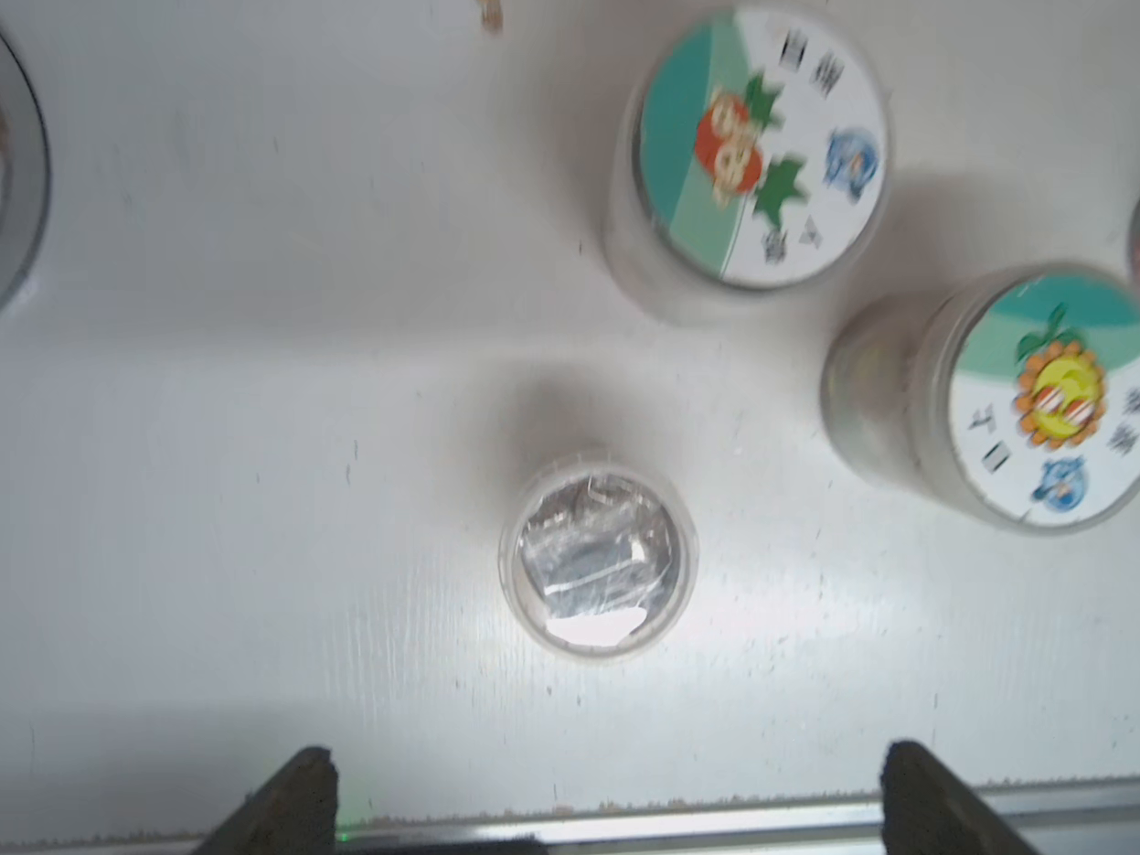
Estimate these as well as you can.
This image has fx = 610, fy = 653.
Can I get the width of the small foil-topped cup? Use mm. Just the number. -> 64
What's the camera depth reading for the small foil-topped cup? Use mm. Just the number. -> 213
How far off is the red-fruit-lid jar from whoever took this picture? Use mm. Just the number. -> 182
